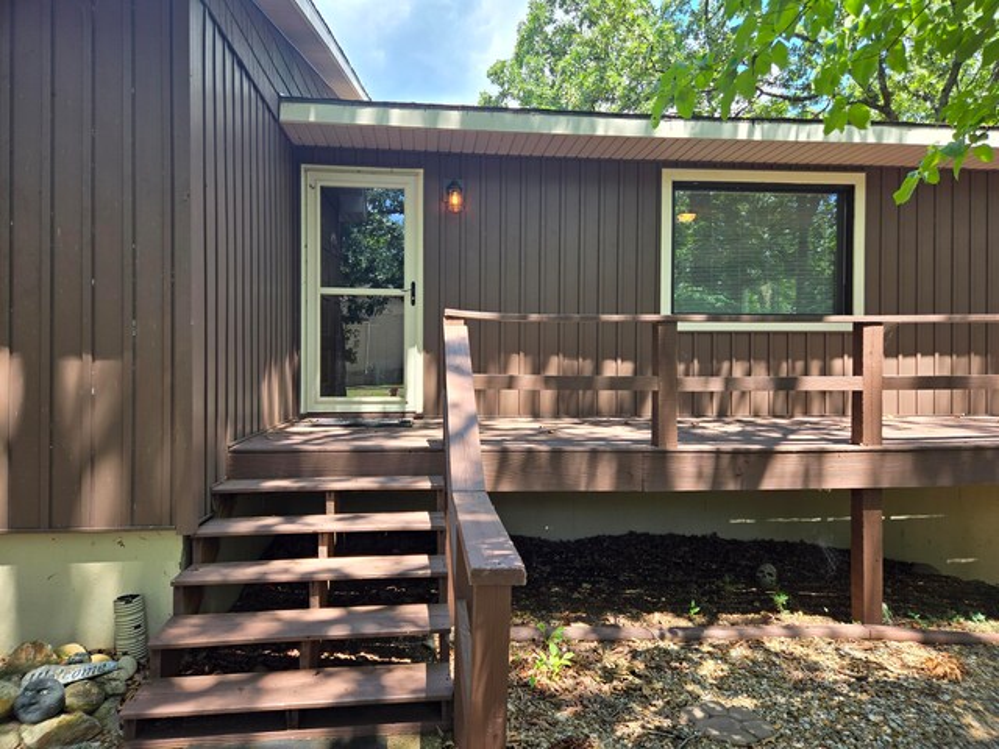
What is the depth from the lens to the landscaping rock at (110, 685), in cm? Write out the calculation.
Edges: (95, 680), (128, 680)
Actual size across the view ≈ 13.9 cm
Size in the image = 128 - 95 = 33 px
Focal length ≈ 590 px
Depth = focal length * actual size / size in the image = 590 * 13.9 / 33 = 248.5 cm
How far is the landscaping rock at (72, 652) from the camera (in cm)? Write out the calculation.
Edges: (56, 653), (89, 652)
Actual size across the view ≈ 14.7 cm
Size in the image = sqrt((89 - 56)^2 + (653 - 652)^2) = 33 px
Depth = focal length * actual size / size in the image = 590 * 14.7 / 33 = 262.8 cm
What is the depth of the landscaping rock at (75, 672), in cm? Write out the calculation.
Edges: (22, 678), (117, 669)
Actual size across the view ≈ 39.1 cm
Size in the image = sqrt((117 - 22)^2 + (678 - 669)^2) = 95 px
Depth = focal length * actual size / size in the image = 590 * 39.1 / 95 = 242.8 cm
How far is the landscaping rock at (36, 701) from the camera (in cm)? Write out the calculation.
Edges: (14, 701), (65, 701)
Actual size across the view ≈ 19.8 cm
Size in the image = 65 - 14 = 51 px
Depth = focal length * actual size / size in the image = 590 * 19.8 / 51 = 229.1 cm
